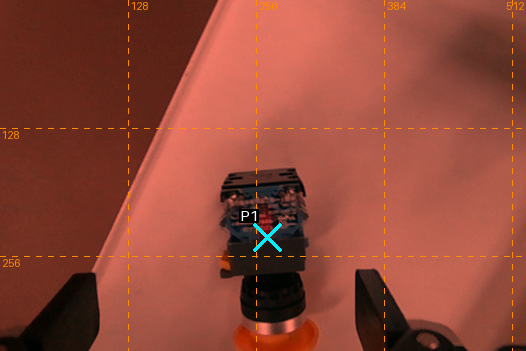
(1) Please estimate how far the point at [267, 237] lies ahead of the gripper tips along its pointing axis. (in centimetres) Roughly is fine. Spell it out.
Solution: Four centimetres
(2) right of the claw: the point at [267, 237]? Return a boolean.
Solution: True
